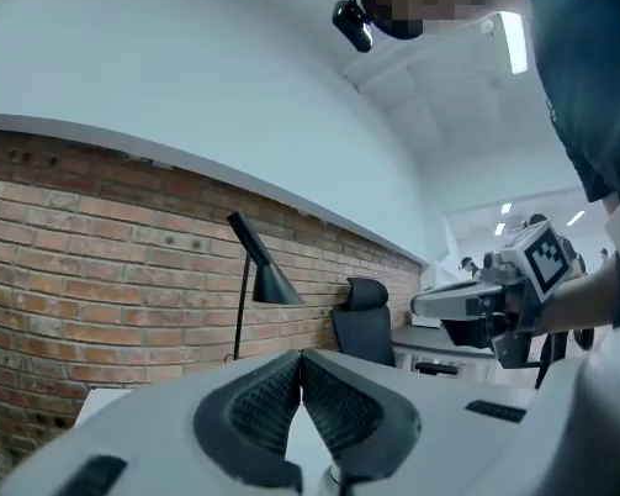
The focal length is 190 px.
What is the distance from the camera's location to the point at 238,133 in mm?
539

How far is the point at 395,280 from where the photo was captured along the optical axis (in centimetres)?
159.6

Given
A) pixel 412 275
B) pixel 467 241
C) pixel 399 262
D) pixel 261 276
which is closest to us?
pixel 261 276

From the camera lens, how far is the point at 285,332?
719 mm

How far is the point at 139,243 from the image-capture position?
0.414 m

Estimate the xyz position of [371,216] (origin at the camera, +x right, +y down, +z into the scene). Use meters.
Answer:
(0.368, -0.190, 1.088)

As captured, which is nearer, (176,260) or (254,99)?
(176,260)

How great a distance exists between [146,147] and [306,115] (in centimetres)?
70.6

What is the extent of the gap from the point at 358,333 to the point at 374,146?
52.71 inches

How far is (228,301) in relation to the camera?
1.895ft

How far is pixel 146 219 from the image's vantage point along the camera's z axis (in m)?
0.433

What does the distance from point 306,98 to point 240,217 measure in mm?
842

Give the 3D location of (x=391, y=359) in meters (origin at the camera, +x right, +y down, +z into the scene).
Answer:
(0.495, 0.661, 0.962)

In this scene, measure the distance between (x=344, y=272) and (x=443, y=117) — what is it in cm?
253.5

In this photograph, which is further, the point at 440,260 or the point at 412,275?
the point at 440,260

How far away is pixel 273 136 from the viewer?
642mm

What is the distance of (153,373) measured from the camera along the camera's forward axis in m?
0.367

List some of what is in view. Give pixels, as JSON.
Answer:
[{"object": "cup", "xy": [328, 495]}]
